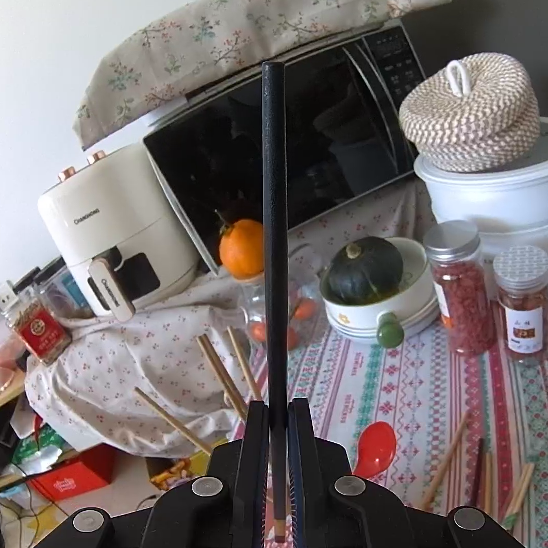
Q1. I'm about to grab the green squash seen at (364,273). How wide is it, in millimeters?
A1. approximately 98 mm

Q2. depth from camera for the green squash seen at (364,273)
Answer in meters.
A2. approximately 0.451 m

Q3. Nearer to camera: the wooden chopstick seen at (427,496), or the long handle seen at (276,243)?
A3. the long handle

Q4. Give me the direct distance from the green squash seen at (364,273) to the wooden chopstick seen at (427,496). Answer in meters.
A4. approximately 0.265 m

